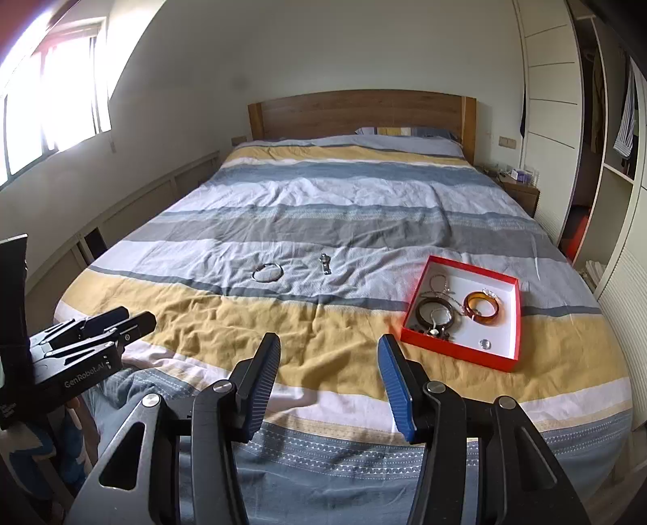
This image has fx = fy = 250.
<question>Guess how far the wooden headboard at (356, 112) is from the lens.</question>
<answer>Approximately 161.0 cm.</answer>
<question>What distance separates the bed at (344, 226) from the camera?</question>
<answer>Estimated at 69.4 cm.</answer>
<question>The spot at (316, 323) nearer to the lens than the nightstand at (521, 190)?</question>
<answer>Yep.</answer>
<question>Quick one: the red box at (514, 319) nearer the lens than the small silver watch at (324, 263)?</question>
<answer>Yep.</answer>
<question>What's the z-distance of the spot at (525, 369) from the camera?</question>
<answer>Maybe 29.4 cm.</answer>
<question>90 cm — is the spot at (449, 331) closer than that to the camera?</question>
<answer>Yep.</answer>
